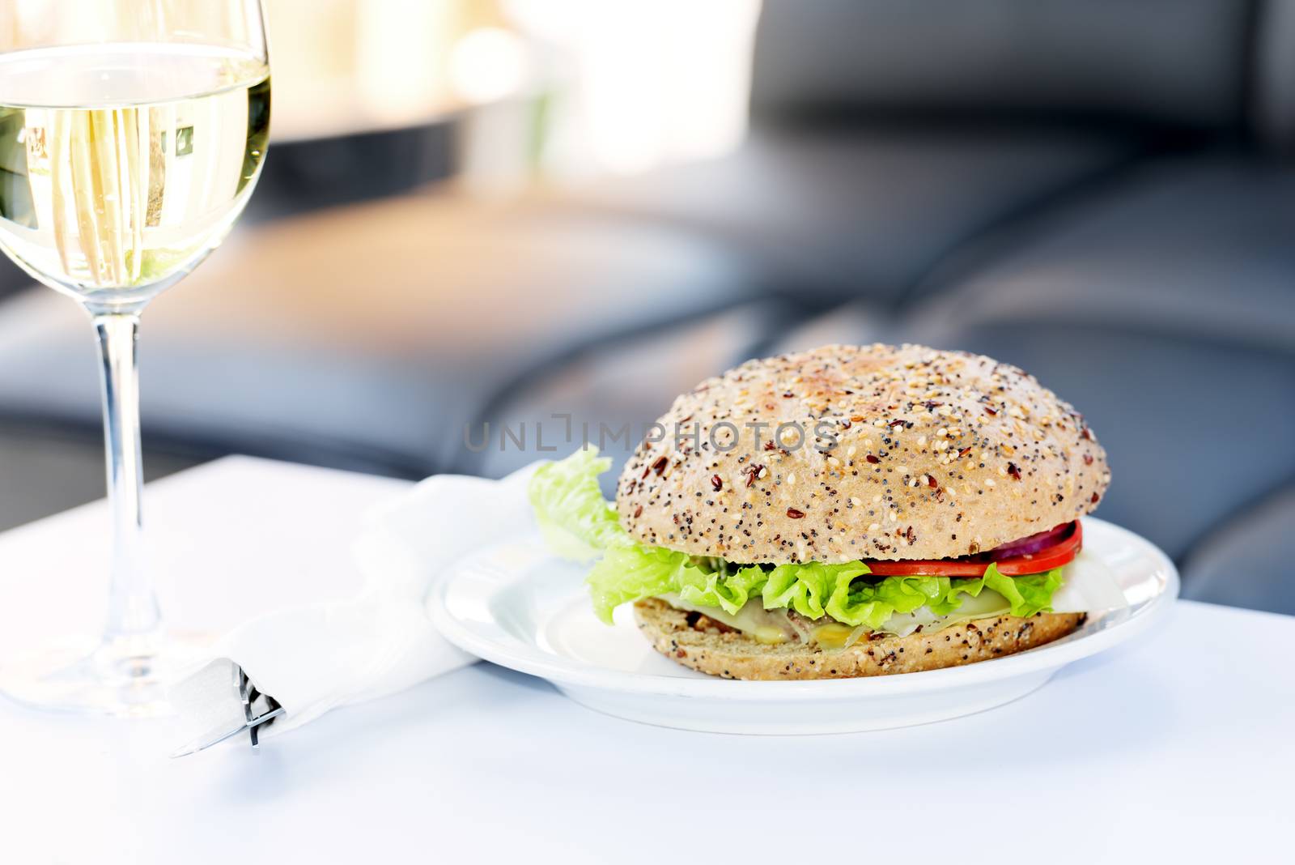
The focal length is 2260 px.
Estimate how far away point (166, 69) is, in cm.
54.4
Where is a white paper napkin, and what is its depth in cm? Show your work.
Location: (367, 620)
Edges: (188, 735), (532, 470)
Apparent size = sqrt((532 - 188)^2 + (735 - 470)^2) = 434 px
Physical size ≈ 11.4 cm
Distance = focal length * physical size / apparent size = 2260 * 11.4 / 434 = 59.4 cm
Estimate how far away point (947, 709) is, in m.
0.56
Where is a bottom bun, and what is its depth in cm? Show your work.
Location: (841, 664)
Edges: (654, 645), (1081, 622)
Apparent size = sqrt((1081 - 654)^2 + (645 - 622)^2) = 428 px
Physical size ≈ 10.9 cm
Distance = focal length * physical size / apparent size = 2260 * 10.9 / 428 = 57.6 cm
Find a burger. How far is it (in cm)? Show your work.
Location: (846, 516)
Edges: (545, 531), (1100, 500)
Apparent size = sqrt((1100 - 545)^2 + (531 - 500)^2) = 556 px
Physical size ≈ 14.3 cm
Distance = focal length * physical size / apparent size = 2260 * 14.3 / 556 = 58.1 cm
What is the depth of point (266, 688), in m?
0.56
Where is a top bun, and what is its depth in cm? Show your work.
Location: (861, 461)
Edges: (621, 477), (1098, 445)
Apparent size = sqrt((1098 - 621)^2 + (477 - 445)^2) = 478 px
Physical size ≈ 12.4 cm
Distance = focal length * physical size / apparent size = 2260 * 12.4 / 478 = 58.6 cm
